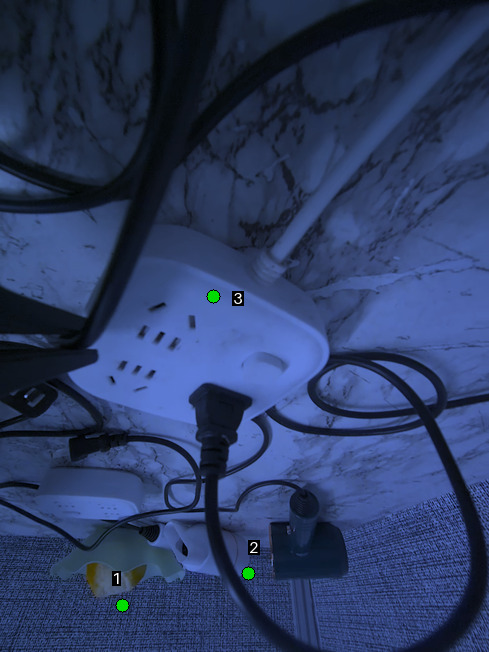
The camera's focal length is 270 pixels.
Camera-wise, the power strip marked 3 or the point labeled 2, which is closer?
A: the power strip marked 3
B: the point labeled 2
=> A: the power strip marked 3
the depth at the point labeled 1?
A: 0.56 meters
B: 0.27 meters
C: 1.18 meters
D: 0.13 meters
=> A: 0.56 meters
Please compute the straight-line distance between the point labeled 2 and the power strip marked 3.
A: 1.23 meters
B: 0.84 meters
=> B: 0.84 meters
